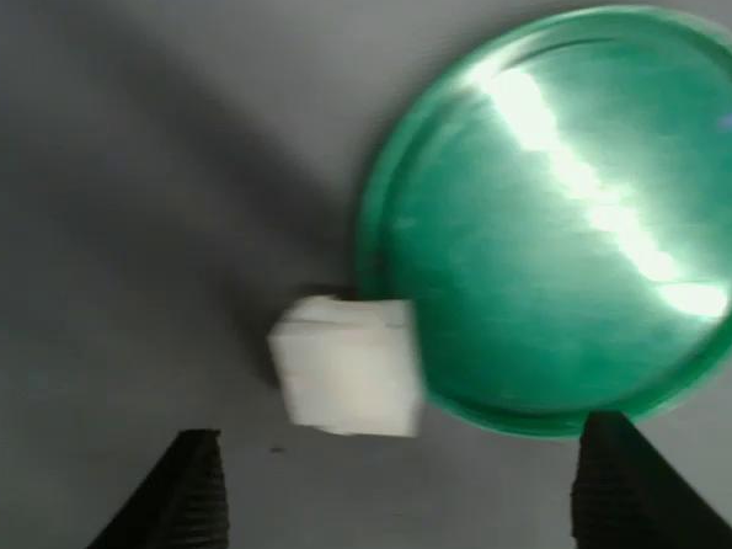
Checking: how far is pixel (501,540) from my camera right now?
18.1cm
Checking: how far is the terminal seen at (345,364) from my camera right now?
14.3cm
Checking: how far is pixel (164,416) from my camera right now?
15.9cm
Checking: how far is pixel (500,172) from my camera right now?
14.3cm
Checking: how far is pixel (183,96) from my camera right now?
13.4cm
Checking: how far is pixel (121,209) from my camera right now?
14.1cm
